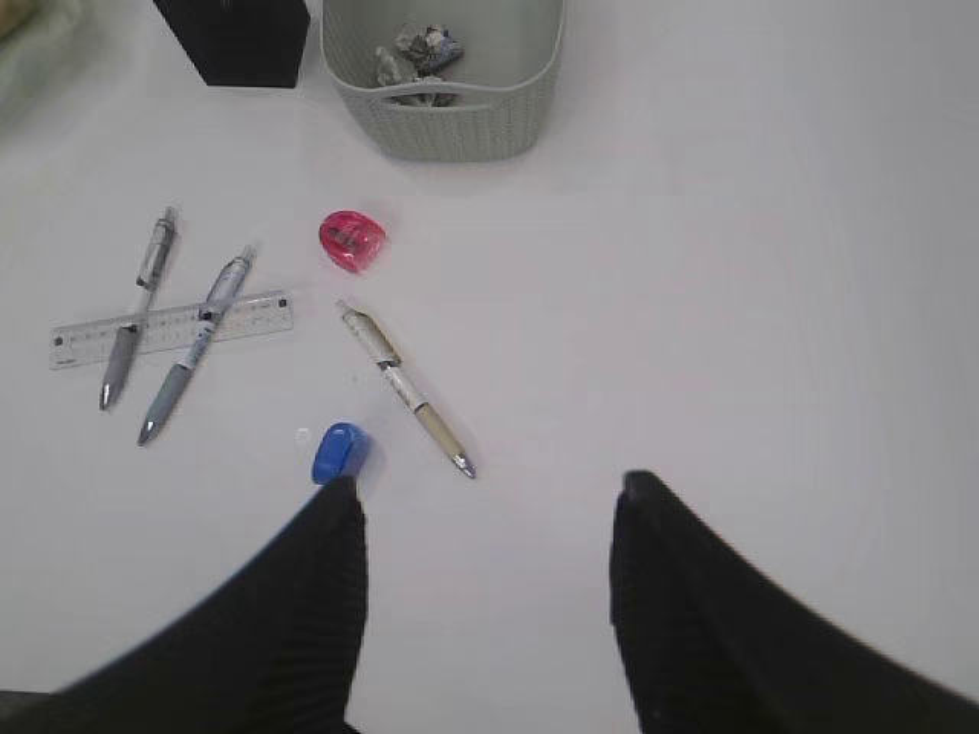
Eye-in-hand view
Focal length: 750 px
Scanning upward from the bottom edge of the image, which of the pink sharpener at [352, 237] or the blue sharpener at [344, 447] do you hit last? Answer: the pink sharpener
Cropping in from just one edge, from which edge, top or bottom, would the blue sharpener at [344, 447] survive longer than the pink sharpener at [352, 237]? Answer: top
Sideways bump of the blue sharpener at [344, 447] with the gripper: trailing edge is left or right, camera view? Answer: right
